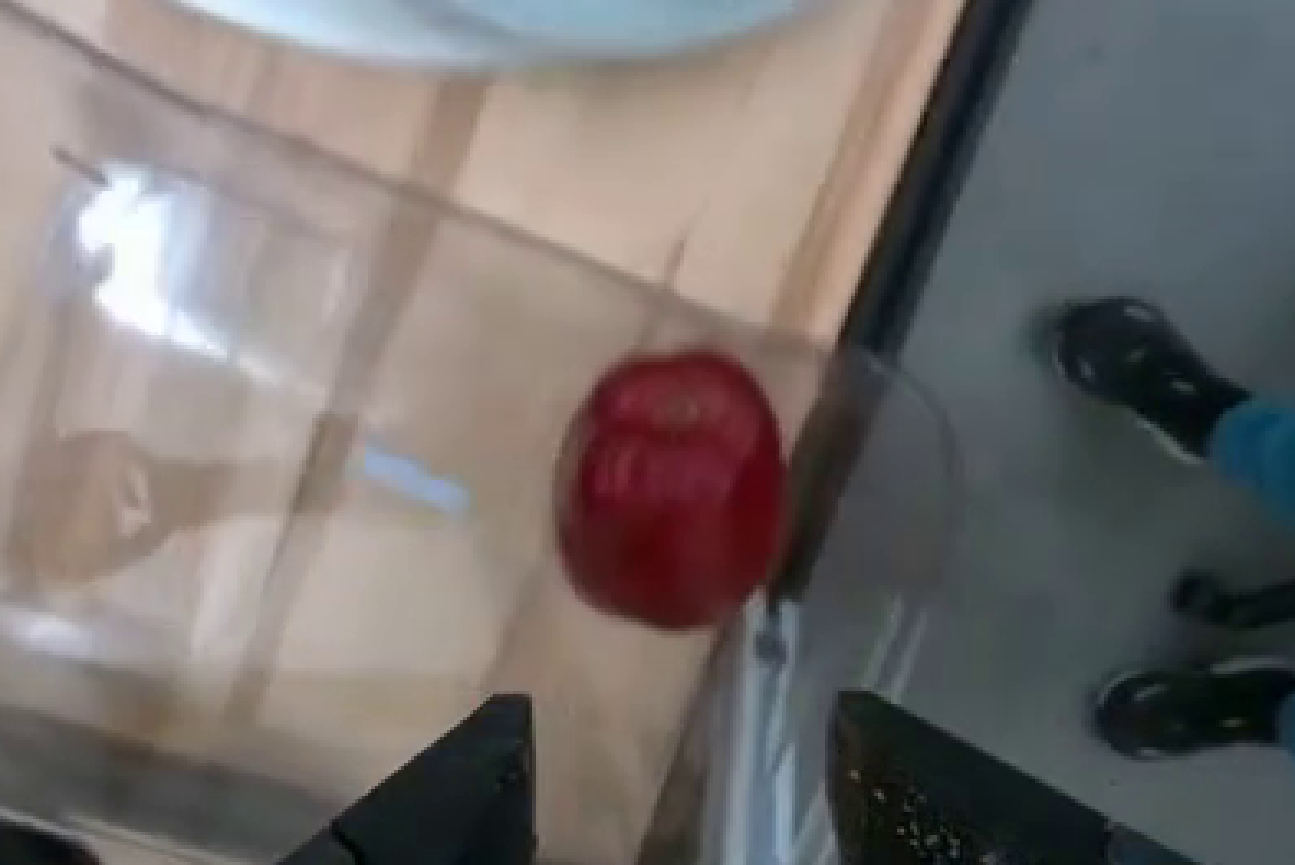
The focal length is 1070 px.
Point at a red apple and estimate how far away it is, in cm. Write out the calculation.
Location: (672, 491)
Edges: (672, 353), (672, 629)
Size in the image = 629 − 353 = 276 px
Actual size ≈ 7.3 cm
Distance from the camera = focal length × actual size ÷ size in the image = 1070 × 7.3 ÷ 276 = 28.3 cm
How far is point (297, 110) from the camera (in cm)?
30.8
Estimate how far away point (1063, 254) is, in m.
1.203
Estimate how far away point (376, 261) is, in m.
0.317
